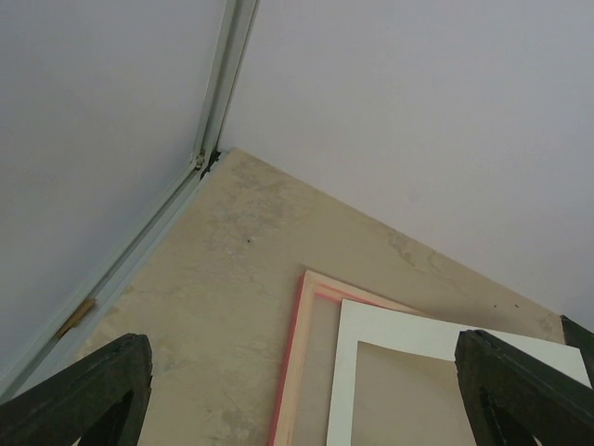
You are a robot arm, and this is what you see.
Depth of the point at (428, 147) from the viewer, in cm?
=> ~49.6 centimetres
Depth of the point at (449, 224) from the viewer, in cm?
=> ~57.3 centimetres
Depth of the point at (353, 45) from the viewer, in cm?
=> ~43.4 centimetres
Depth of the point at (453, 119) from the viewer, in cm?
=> ~46.1 centimetres
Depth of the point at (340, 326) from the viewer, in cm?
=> ~45.0 centimetres
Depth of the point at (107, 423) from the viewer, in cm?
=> ~8.0 centimetres
